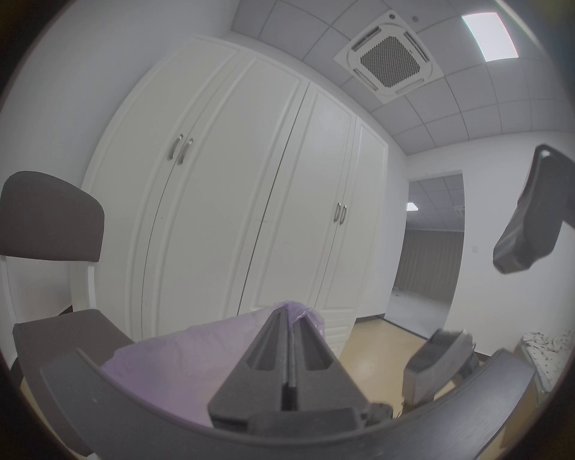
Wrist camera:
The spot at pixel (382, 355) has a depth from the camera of 1.073 metres.
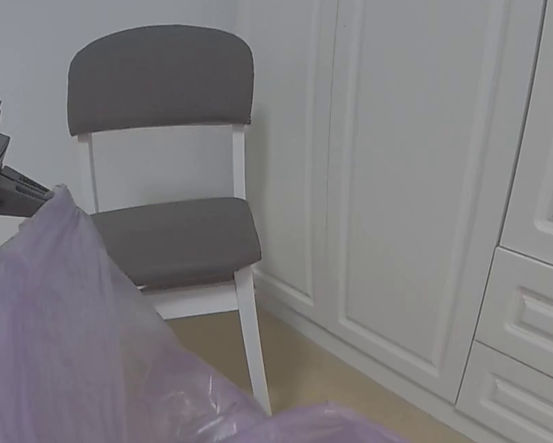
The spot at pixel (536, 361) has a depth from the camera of 0.437 metres.
